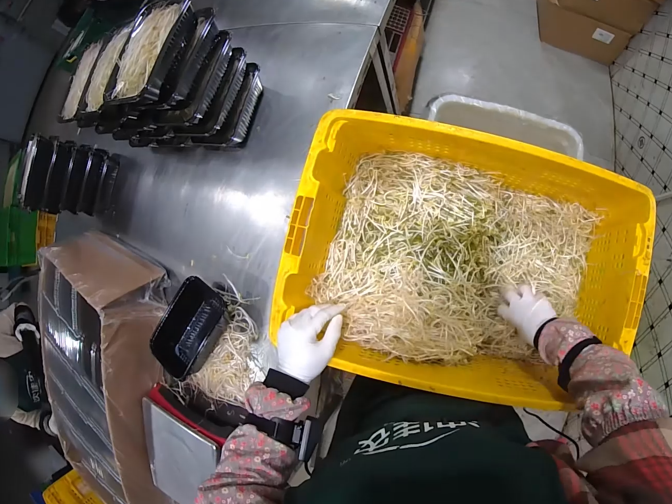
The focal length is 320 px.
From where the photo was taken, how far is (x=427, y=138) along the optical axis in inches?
18.89

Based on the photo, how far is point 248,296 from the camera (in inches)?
23.69

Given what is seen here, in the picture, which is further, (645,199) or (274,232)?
(274,232)

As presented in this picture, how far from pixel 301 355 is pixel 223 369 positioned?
24.5 centimetres

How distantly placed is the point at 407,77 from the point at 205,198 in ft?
2.650

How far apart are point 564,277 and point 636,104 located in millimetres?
1165

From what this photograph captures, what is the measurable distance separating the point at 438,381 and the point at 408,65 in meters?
1.025

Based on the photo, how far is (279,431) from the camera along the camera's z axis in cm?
39.3

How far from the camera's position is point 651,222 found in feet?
1.061

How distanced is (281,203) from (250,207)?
0.068m

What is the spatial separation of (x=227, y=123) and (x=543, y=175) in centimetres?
58.7

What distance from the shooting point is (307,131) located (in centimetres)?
59.3

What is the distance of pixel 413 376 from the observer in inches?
17.60

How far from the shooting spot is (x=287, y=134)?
0.600 m

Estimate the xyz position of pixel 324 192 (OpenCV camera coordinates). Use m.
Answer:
(-0.021, -0.097, 0.522)

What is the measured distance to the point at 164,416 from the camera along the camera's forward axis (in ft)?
1.782

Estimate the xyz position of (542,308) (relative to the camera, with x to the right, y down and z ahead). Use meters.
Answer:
(0.360, 0.103, 0.473)

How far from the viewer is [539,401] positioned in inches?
14.54

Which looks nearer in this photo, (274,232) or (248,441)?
(248,441)

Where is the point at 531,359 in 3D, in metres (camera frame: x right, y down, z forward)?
(0.409, 0.237, 0.565)

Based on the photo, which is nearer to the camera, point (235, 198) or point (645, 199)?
point (645, 199)
